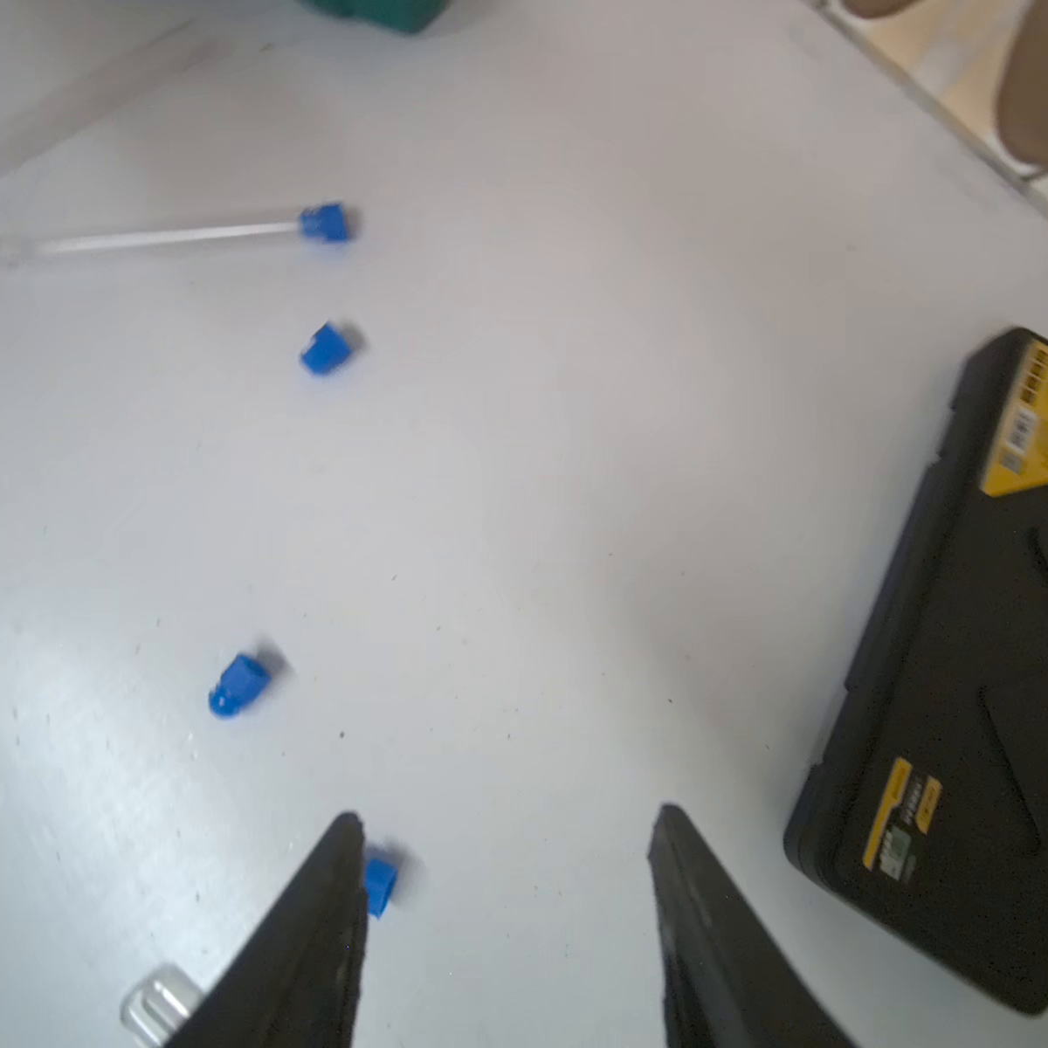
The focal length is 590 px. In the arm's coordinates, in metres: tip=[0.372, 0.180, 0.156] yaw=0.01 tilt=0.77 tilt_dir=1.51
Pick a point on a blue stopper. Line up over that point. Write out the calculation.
Blue stopper: at (326, 221)
Spot straight below the gripper: (473, 765)
Error right in the picture: about -0.078 m
Error up in the picture: about 0.235 m
Picture right, in the arm's axes = (cos(yaw), sin(yaw)) = (cos(0.01), sin(0.01)) = (1.000, 0.010)
Picture up, in the arm's axes = (-sin(yaw), cos(yaw)) = (-0.010, 1.000)
Move = error right * picture right + error up * picture up = -0.078 * (1.000, 0.010) + 0.235 * (-0.010, 1.000) = (-0.080, 0.234) m
Target = tip + move = (0.372, 0.180) + (-0.080, 0.234) = (0.292, 0.414) m
Length of the move = sqrt((-0.080)^2 + 0.234^2) = 0.247 m
Lined up before the move (within 0.02 m)? 0.247 >= 0.02, so no
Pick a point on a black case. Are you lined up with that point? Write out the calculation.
Black case: at (989, 681)
Spot straight below the gripper: (473, 765)
Error right in the picture: about 0.207 m
Error up in the picture: about 0.032 m
Picture right, in the arm's axes = (cos(yaw), sin(yaw)) = (cos(0.01), sin(0.01)) = (1.000, 0.010)
Picture up, in the arm's axes = (-sin(yaw), cos(yaw)) = (-0.010, 1.000)
Move = error right * picture right + error up * picture up = 0.207 * (1.000, 0.010) + 0.032 * (-0.010, 1.000) = (0.207, 0.034) m
Target = tip + move = (0.372, 0.180) + (0.207, 0.034) = (0.579, 0.214) m
Length of the move = sqrt(0.207^2 + 0.034^2) = 0.210 m
Lined up (within 0.02 m)? 0.210 >= 0.02, so no
